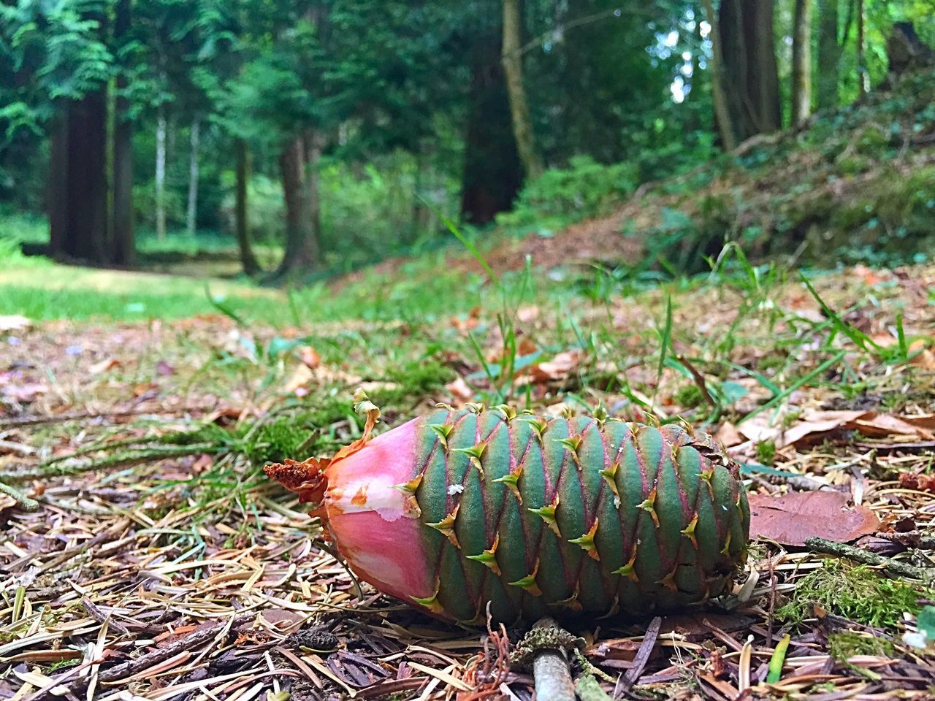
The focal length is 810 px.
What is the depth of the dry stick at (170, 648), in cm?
19.7
